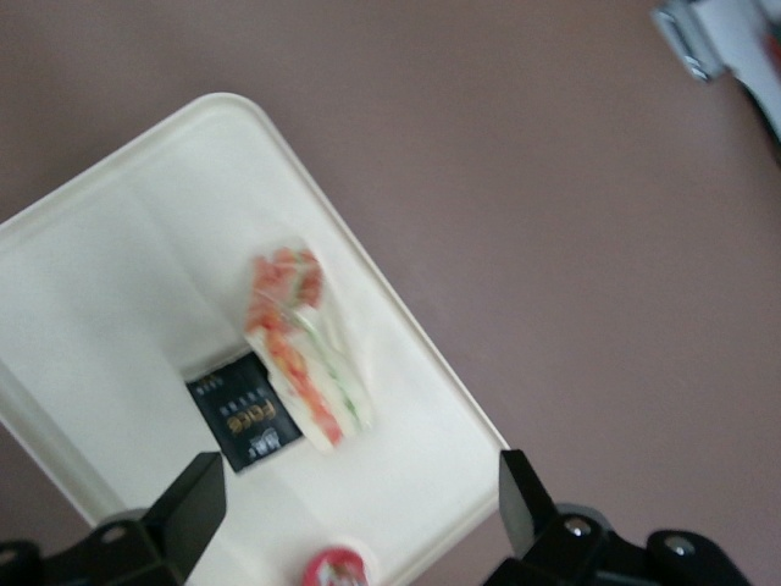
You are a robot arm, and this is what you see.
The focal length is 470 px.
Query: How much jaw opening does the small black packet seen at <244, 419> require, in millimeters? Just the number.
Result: 48
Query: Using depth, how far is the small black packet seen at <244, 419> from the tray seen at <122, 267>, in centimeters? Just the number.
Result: 14.0
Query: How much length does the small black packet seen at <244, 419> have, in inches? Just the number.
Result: 2.8
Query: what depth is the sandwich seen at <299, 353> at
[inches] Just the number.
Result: 13.3
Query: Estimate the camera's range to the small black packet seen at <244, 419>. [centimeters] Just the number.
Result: 32.4
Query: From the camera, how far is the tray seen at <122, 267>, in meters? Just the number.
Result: 0.334
